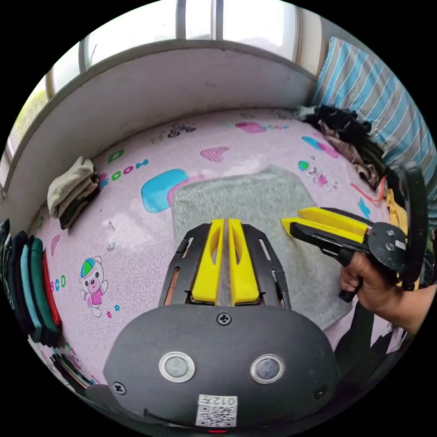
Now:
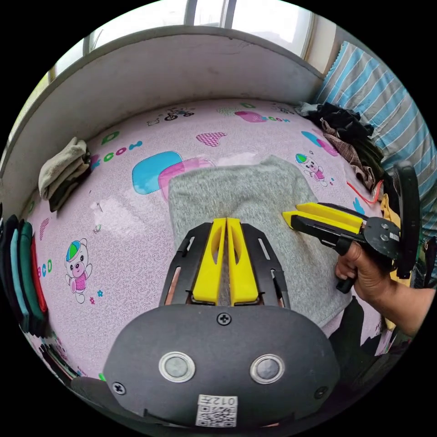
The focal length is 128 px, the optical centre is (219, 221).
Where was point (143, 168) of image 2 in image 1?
[152, 187]
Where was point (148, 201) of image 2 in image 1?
[159, 220]
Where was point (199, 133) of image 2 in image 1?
[203, 148]
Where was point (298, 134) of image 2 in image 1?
[299, 140]
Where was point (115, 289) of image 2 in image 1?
[132, 304]
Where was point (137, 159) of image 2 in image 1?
[145, 178]
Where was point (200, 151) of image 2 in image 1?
[205, 168]
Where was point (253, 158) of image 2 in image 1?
[254, 170]
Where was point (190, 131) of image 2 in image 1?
[194, 147]
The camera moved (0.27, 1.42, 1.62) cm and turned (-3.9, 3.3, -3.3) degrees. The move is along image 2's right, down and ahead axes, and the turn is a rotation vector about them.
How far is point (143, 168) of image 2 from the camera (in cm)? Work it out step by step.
In image 1: (152, 187)
Lens distortion: too large to triangulate
Estimated depth ≈ 32.5 cm
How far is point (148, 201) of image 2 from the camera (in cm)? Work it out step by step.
In image 1: (159, 220)
Lens distortion: too large to triangulate
Estimated depth ≈ 28.1 cm
